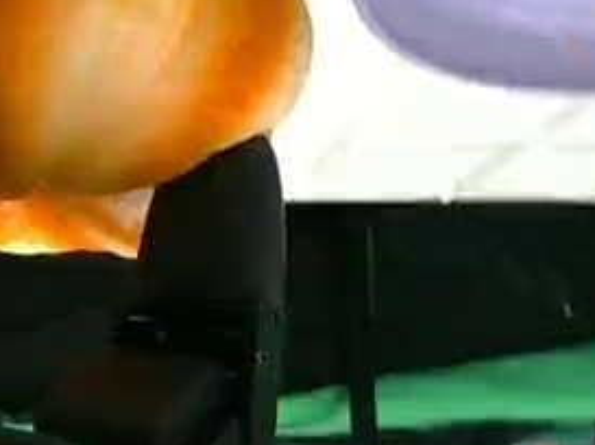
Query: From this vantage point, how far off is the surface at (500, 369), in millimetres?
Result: about 878 millimetres
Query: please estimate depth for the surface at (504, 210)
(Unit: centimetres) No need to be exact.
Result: about 91 centimetres
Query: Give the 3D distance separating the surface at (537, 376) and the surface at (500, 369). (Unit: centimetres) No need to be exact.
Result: about 4 centimetres
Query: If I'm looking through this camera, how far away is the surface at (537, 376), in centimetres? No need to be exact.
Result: about 88 centimetres
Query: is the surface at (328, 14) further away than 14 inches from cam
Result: no
